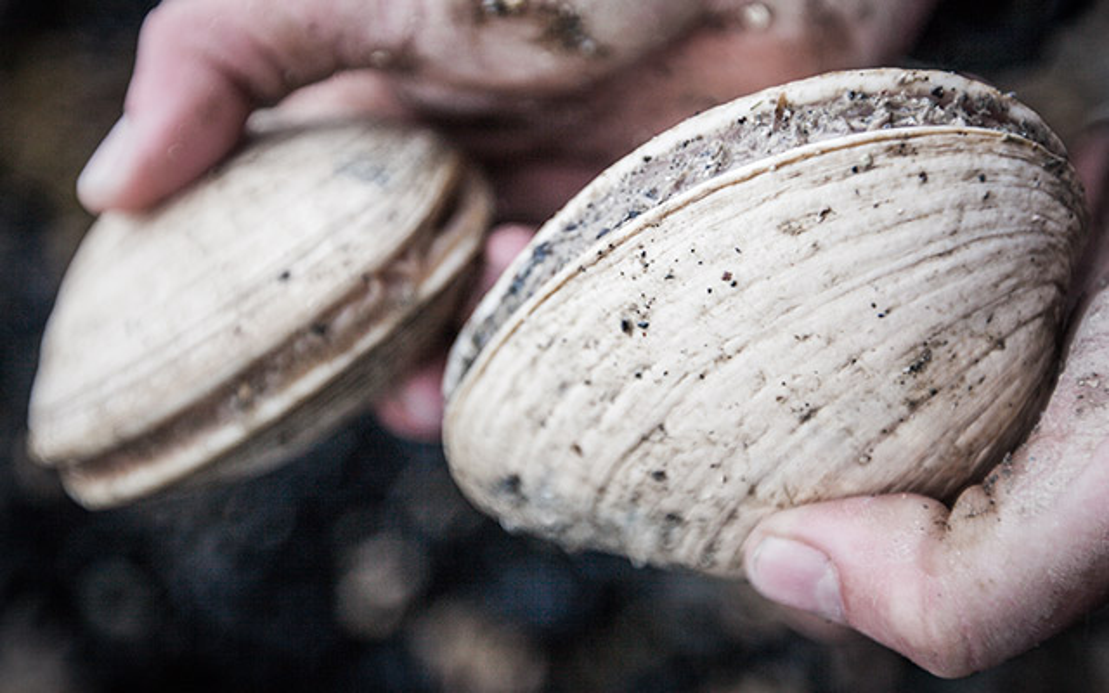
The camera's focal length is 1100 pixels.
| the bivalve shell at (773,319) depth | 152 mm. |
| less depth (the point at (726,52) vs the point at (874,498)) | The point at (874,498). |
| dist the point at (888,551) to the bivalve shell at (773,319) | 37 mm. |
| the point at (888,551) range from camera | 155 mm. |
